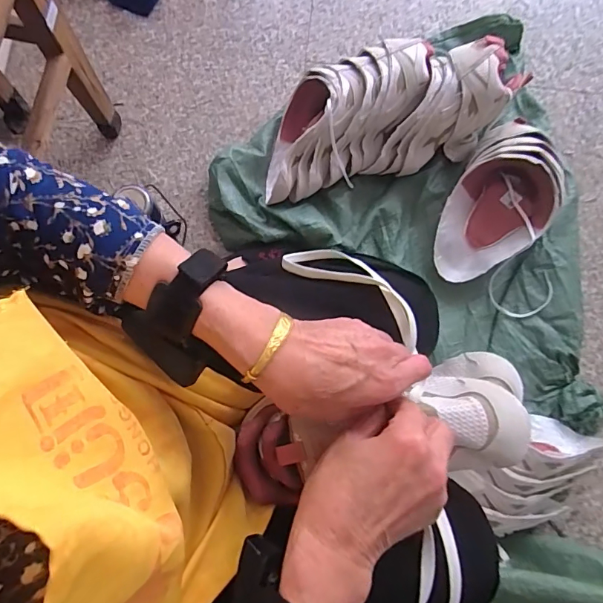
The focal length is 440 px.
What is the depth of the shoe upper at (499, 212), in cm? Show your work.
Edge pixels: (542, 130), (453, 283)
Physical span ≈ 30.5 cm
Span in pixels = √((542 − 453)² + (283 − 130)²) = 177 px
Depth = focal length × physical span / span in pixels = 440 × 30.5 / 177 = 75.8 cm
